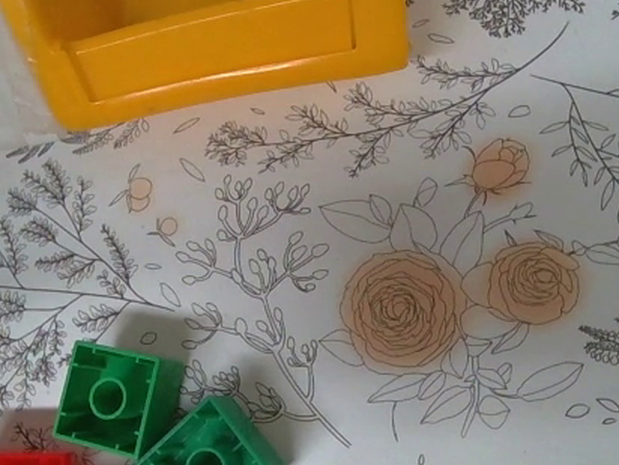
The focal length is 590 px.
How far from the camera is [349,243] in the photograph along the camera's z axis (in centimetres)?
20.1

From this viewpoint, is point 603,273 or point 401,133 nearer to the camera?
point 603,273

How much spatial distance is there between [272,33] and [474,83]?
0.072 m

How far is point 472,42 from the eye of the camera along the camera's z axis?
0.211 m

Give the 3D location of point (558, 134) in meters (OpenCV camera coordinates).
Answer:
(0.080, -0.031, 0.196)

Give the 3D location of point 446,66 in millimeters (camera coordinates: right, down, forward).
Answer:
(48, -57, 211)

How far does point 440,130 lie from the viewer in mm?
205

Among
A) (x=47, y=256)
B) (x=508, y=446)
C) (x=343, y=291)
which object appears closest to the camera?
(x=508, y=446)

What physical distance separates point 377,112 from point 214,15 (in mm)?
65

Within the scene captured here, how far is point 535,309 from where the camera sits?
0.183 meters

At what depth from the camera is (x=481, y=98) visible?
0.672 feet

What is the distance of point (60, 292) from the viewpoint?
0.218m

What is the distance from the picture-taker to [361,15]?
0.581ft

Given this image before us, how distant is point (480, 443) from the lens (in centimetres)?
17.5

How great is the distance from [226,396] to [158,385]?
22 mm

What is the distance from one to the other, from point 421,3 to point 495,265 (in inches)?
3.91

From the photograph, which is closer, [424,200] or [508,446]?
[508,446]

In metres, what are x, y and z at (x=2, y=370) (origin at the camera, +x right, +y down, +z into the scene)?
(-0.118, 0.053, 0.215)

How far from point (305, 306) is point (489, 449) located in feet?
0.237

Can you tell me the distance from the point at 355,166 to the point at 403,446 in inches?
3.72

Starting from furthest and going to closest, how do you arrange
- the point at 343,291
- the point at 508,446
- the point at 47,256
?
the point at 47,256
the point at 343,291
the point at 508,446

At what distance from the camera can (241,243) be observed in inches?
8.22
